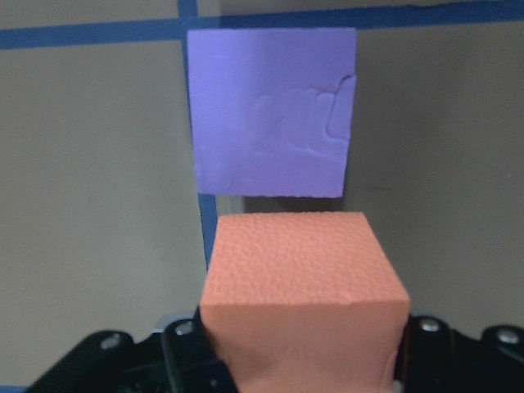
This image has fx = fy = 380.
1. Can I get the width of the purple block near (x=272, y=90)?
59 mm
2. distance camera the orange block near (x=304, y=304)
105 mm
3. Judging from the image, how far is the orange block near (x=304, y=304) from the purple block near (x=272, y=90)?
76 mm
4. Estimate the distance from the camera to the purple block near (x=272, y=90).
138 mm
